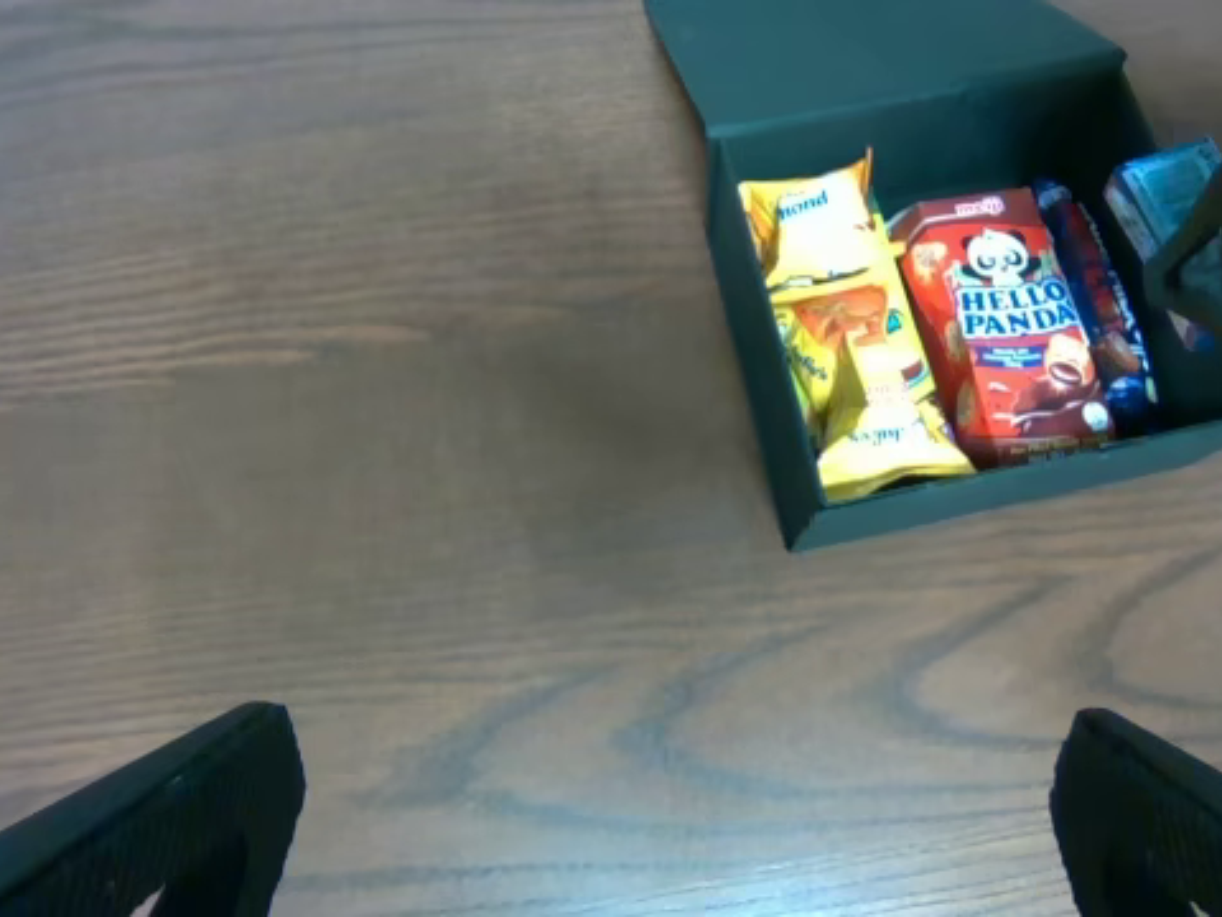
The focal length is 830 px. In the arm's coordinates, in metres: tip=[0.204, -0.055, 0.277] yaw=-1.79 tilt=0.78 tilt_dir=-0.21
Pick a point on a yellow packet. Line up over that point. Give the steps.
Yellow packet: pixel (821, 240)
Spot straight below the gripper: (669, 741)
Gap right in the image ~ 0.067 m
Gap up in the image ~ 0.215 m
Image right, in the arm's axes = (cos(yaw), sin(yaw)) = (cos(-1.79), sin(-1.79)) = (-0.217, -0.976)
Image up, in the arm's axes = (-sin(yaw), cos(yaw)) = (0.976, -0.217)
Move = gap right * image right + gap up * image up = 0.067 * (-0.217, -0.976) + 0.215 * (0.976, -0.217) = (0.195, -0.112) m
New position = tip + move = (0.204, -0.055) + (0.195, -0.112) = (0.399, -0.167) m
Length of the move = sqrt(0.195**2 + (-0.112)**2) = 0.225 m
Lined up before the move (within 0.02 m)? 0.225 >= 0.02, so no
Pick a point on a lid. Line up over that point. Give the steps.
Lid: pixel (780, 59)
Spot straight below the gripper: (669, 741)
Gap right in the image ~ 0.053 m
Gap up in the image ~ 0.320 m
Image right, in the arm's axes = (cos(yaw), sin(yaw)) = (cos(-1.79), sin(-1.79)) = (-0.217, -0.976)
Image up, in the arm's axes = (-sin(yaw), cos(yaw)) = (0.976, -0.217)
Move = gap right * image right + gap up * image up = 0.053 * (-0.217, -0.976) + 0.320 * (0.976, -0.217) = (0.301, -0.121) m
New position = tip + move = (0.204, -0.055) + (0.301, -0.121) = (0.505, -0.176) m
Length of the move = sqrt(0.301**2 + (-0.121)**2) = 0.324 m
Lined up before the move (within 0.02 m)? 0.324 >= 0.02, so no
